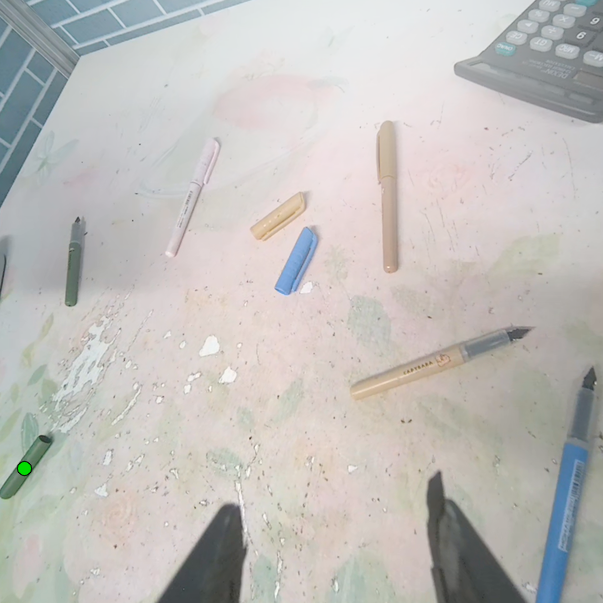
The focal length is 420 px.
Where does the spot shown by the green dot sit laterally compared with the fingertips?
Left: 283 millimetres
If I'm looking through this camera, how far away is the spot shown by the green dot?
Roughly 394 millimetres
